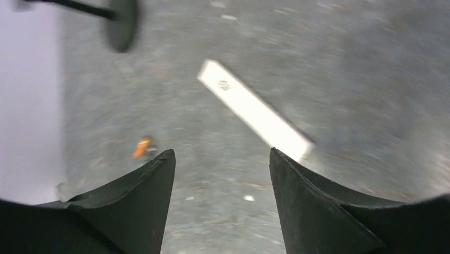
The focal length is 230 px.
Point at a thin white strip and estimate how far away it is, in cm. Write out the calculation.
Position in the image: (245, 104)
Opposite edges: (244, 121), (262, 100)
Apparent size = √((262 − 244)² + (121 − 100)²) = 28 px
Actual size ≈ 3.1 cm
Distance = focal length × actual size ÷ apparent size = 230 × 3.1 ÷ 28 = 25.5 cm
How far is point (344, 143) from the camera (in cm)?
18.8
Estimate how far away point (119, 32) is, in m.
0.380
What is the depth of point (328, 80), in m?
0.194
